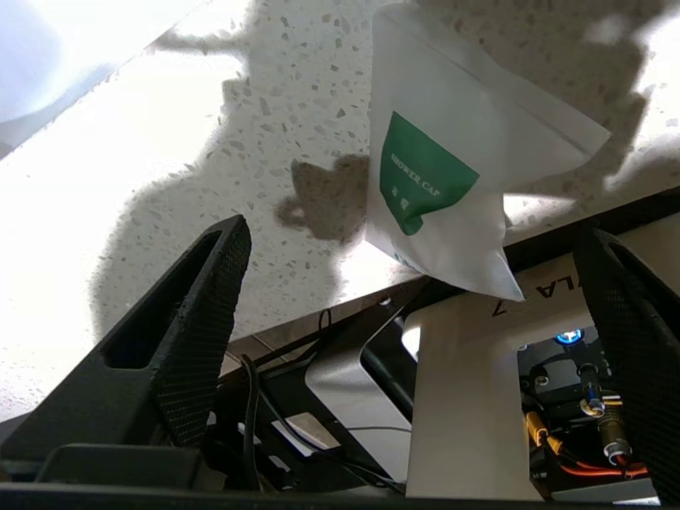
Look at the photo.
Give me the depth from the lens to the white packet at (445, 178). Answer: About 0.121 m.
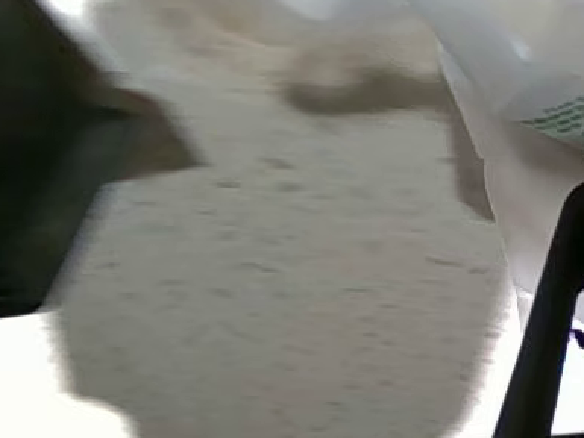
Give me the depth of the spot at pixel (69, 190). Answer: About 0.190 m.
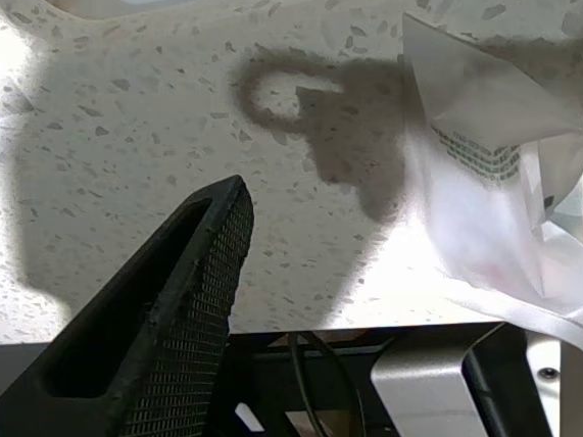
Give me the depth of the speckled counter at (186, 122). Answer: About 0.189 m.
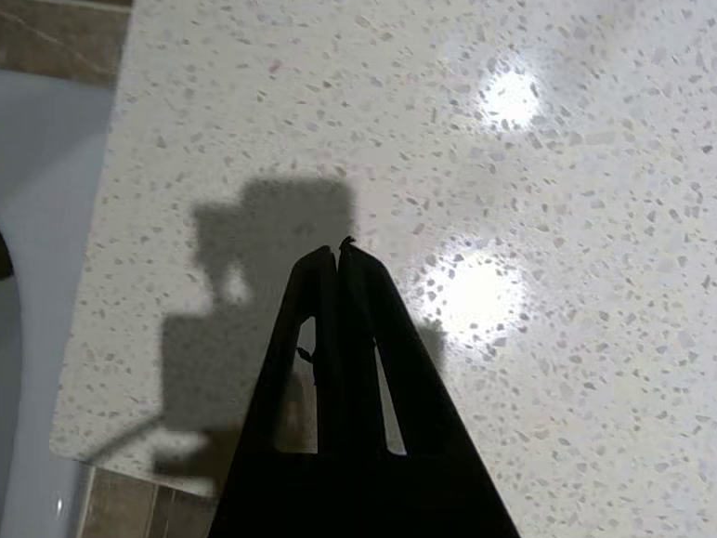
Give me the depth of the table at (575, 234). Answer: About 0.263 m.
